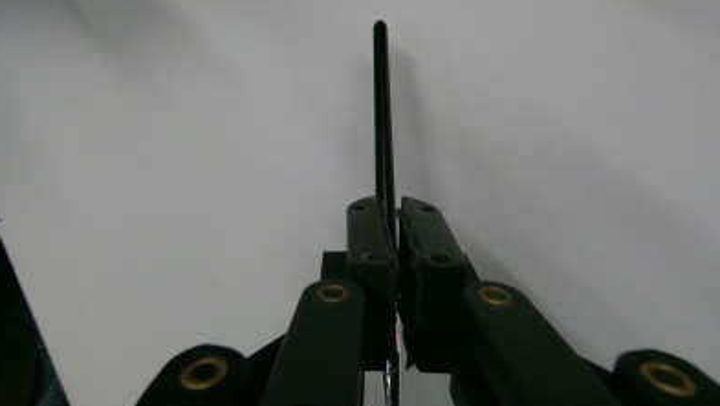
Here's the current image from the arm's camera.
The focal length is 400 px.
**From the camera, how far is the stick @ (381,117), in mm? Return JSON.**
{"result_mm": 152}

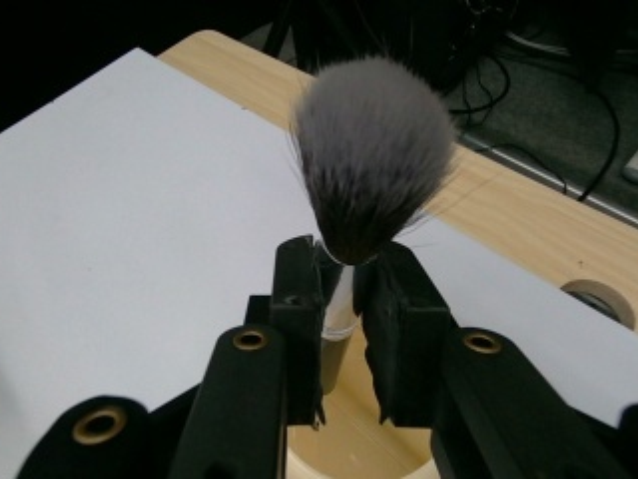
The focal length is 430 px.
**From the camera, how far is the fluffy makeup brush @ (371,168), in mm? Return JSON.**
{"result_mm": 71}

